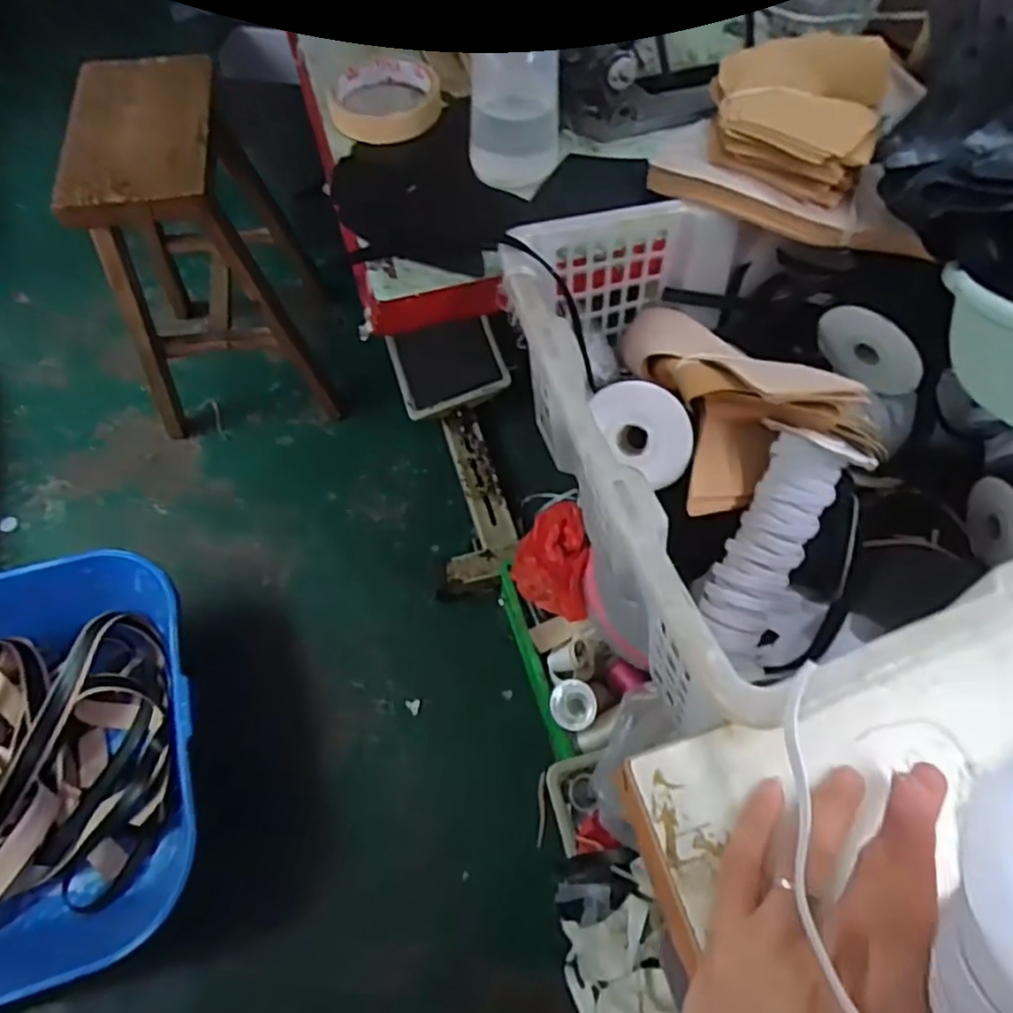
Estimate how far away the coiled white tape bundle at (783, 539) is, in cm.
41.5
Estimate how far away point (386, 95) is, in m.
0.538
